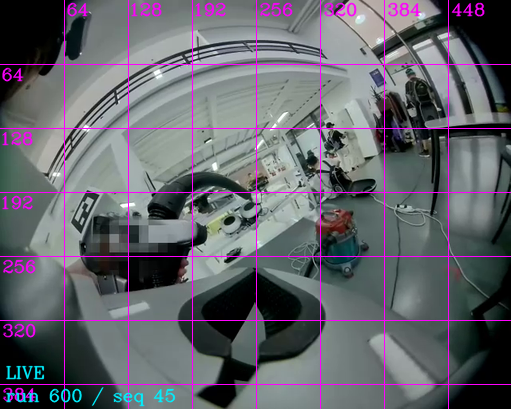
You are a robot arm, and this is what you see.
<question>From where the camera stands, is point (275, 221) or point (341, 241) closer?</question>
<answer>point (341, 241)</answer>
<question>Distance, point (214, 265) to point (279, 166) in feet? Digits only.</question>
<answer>6.7</answer>
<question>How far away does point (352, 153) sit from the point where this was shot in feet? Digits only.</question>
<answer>10.1</answer>
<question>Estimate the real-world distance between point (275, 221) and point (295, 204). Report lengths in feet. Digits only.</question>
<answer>1.8</answer>
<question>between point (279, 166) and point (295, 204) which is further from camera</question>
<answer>point (295, 204)</answer>
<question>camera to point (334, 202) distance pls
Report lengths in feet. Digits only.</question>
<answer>5.6</answer>
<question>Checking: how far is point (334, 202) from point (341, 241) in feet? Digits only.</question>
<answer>4.2</answer>
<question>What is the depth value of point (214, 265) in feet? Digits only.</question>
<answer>6.6</answer>
